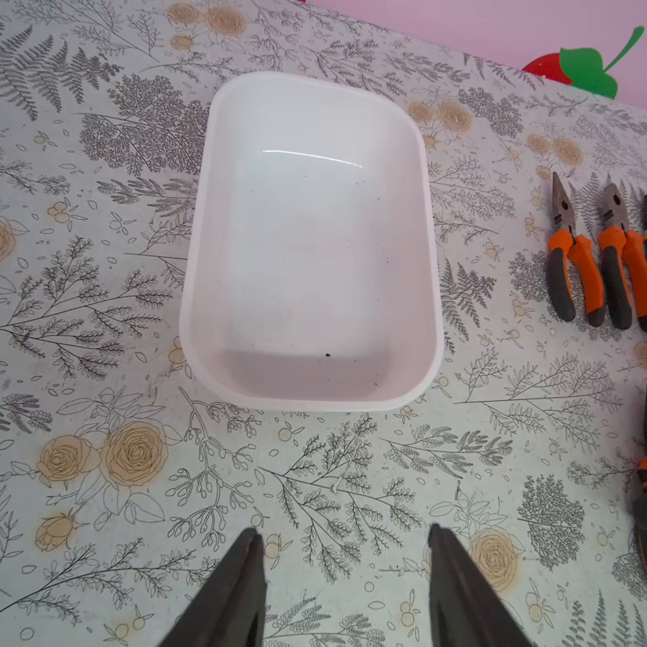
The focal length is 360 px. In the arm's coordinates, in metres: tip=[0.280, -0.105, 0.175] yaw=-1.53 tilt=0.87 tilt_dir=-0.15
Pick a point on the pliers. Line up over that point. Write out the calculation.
Pliers: pixel (627, 275)
Going straight down, the gripper lands at: (305, 509)
Offset right in the image ≈ 0.316 m
Offset up in the image ≈ 0.199 m
Image right, in the arm's axes = (cos(yaw), sin(yaw)) = (cos(-1.53), sin(-1.53)) = (0.041, -0.999)
Image up, in the arm's axes = (-sin(yaw), cos(yaw)) = (0.999, 0.041)
Move = offset right * image right + offset up * image up = 0.316 * (0.041, -0.999) + 0.199 * (0.999, 0.041) = (0.212, -0.308) m
New position = tip + move = (0.280, -0.105) + (0.212, -0.308) = (0.492, -0.413) m
Distance to move = sqrt(0.212^2 + (-0.308)^2) = 0.374 m
Lined up to begin with (within 0.02 m)? 0.374 >= 0.02, so no
